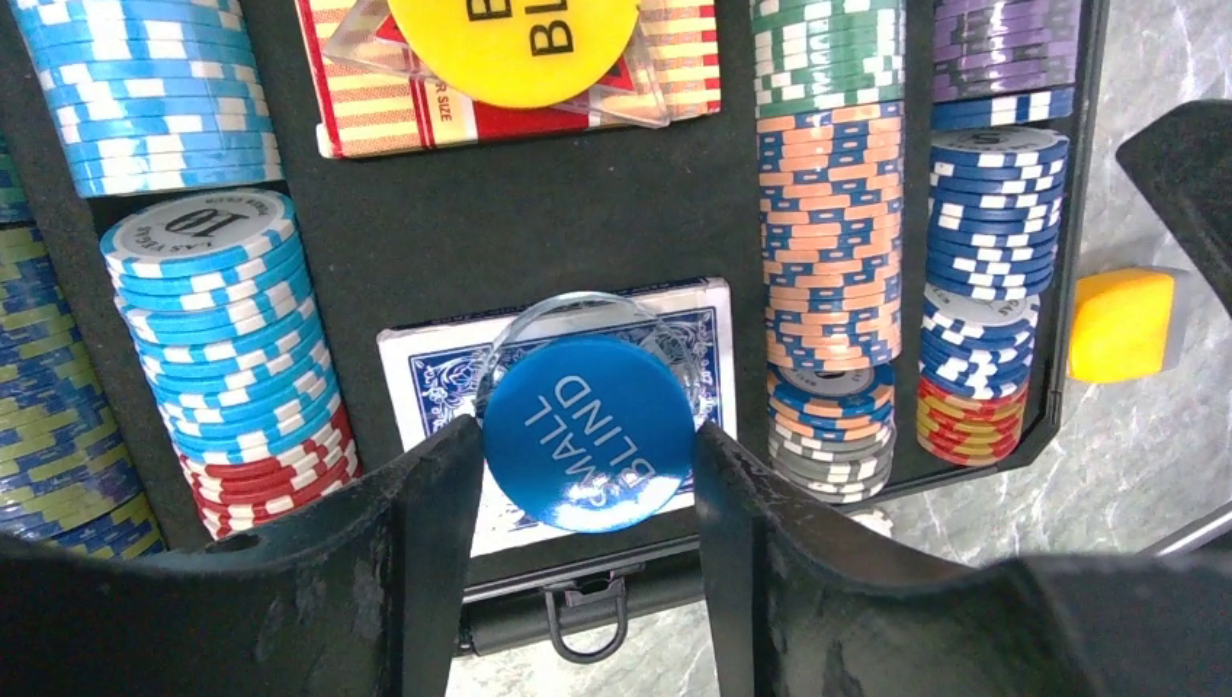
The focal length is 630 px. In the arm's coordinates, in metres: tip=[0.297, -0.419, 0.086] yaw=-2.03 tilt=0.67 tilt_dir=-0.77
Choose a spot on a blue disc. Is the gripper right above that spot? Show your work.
Blue disc: at (587, 478)
Where the gripper would land: (588, 425)
Offset right in the image ≈ -0.001 m
Offset up in the image ≈ -0.012 m
Image right, in the arm's axes = (cos(yaw), sin(yaw)) = (cos(-2.03), sin(-2.03)) = (-0.443, -0.896)
Image up, in the arm's axes = (-sin(yaw), cos(yaw)) = (0.896, -0.443)
Move = offset right · image right + offset up · image up = -0.001 · (-0.443, -0.896) + (-0.012) · (0.896, -0.443) = (-0.010, 0.006) m
Target = tip + move = (0.297, -0.419) + (-0.010, 0.006) = (0.287, -0.413) m
Length of the move = √((-0.010)² + 0.006²) = 0.012 m
Lined up (within 0.02 m)? 0.012 < 0.02, so yes
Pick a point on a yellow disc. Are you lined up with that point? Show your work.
Yellow disc: at (523, 51)
Where the gripper would land: (588, 425)
Offset right in the image ≈ -0.013 m
Offset up in the image ≈ 0.081 m
Image right, in the arm's axes = (cos(yaw), sin(yaw)) = (cos(-2.03), sin(-2.03)) = (-0.443, -0.896)
Image up, in the arm's axes = (-sin(yaw), cos(yaw)) = (0.896, -0.443)
Move = offset right · image right + offset up · image up = -0.013 · (-0.443, -0.896) + 0.081 · (0.896, -0.443) = (0.078, -0.024) m
Target = tip + move = (0.297, -0.419) + (0.078, -0.024) = (0.375, -0.443) m
Length of the move = √(0.078² + (-0.024)²) = 0.082 m
Lined up (within 0.02 m)? 0.082 ≥ 0.02, so no
